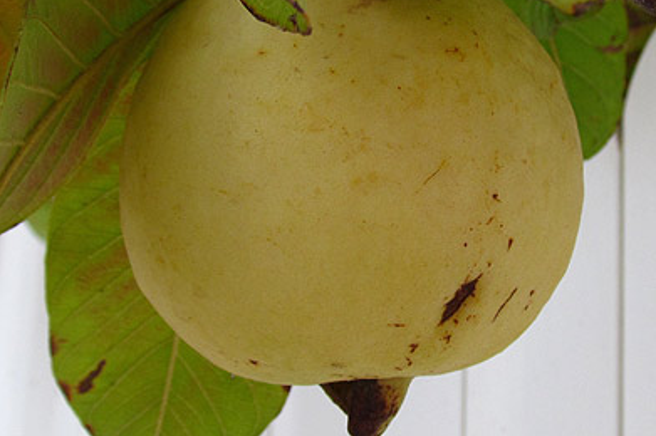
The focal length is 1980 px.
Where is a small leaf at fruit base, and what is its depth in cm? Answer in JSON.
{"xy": [4, 190], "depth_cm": 30.3}
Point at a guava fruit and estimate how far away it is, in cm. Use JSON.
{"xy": [351, 178], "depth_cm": 28.6}
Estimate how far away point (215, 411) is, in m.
0.384
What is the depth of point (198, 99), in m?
0.297
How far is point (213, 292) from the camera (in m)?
0.297
